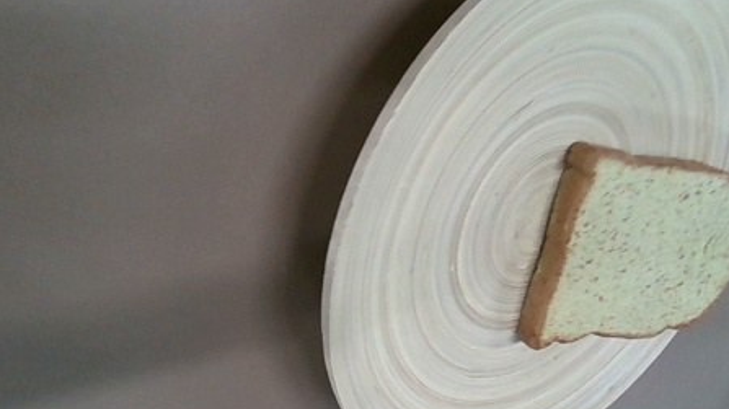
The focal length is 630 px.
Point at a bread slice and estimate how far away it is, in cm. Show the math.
Pixel: (645, 245)
Edge pixels: (617, 336), (668, 159)
Apparent size = √((668 - 617)² + (336 - 159)²) = 184 px
Real size ≈ 10.6 cm
Depth = focal length × real size / apparent size = 630 × 10.6 / 184 = 36.3 cm
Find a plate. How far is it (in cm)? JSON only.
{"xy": [627, 35], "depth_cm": 29.1}
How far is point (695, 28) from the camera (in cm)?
30.7
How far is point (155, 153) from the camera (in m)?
0.222
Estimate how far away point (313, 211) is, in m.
0.270
